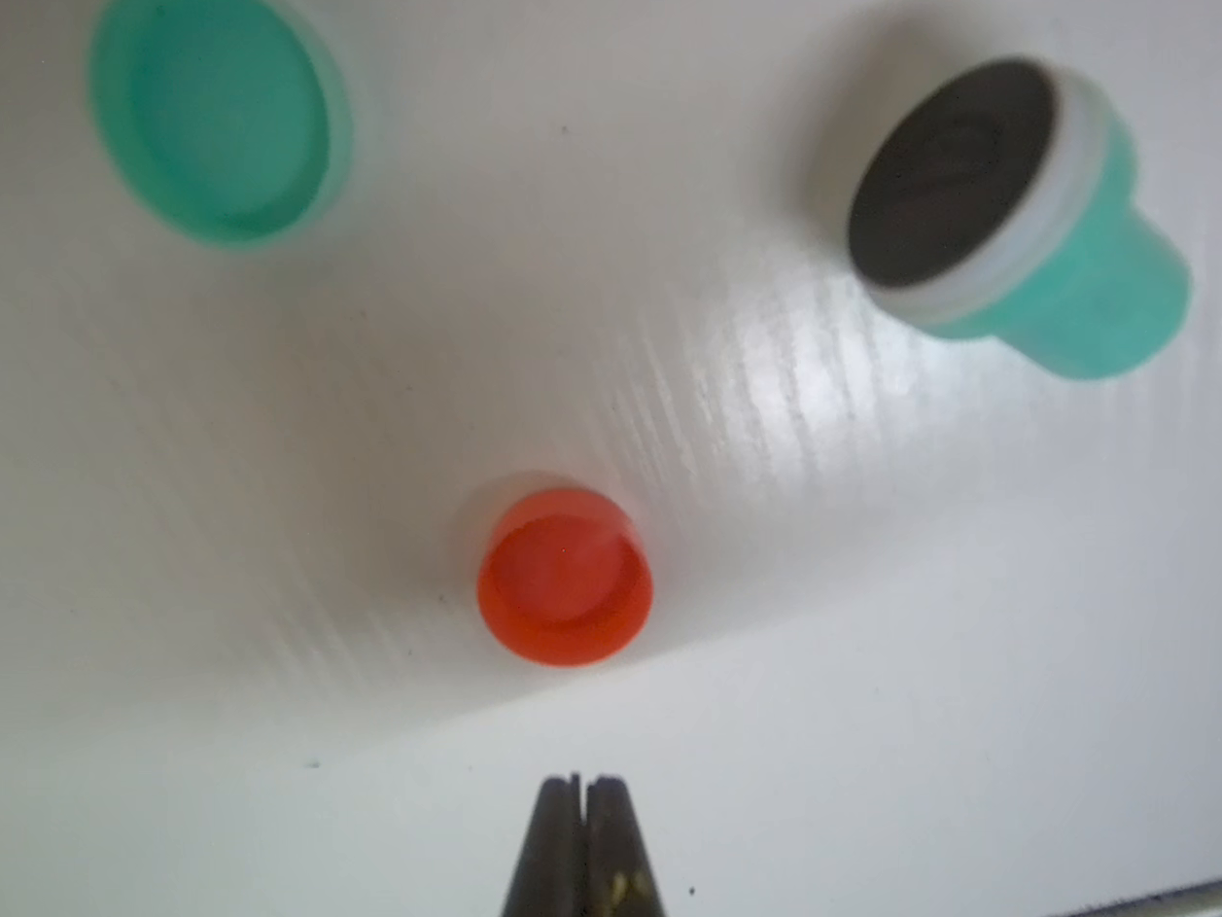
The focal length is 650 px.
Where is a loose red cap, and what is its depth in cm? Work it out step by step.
Pixel: (566, 578)
Opposite edges: (564, 489), (564, 667)
Size in the image = 667 - 489 = 178 px
Physical size ≈ 2.8 cm
Distance = focal length * physical size / size in the image = 650 * 2.8 / 178 = 10.2 cm
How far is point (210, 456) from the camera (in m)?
0.095
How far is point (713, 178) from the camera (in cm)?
8.1
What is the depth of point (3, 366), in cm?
8.9
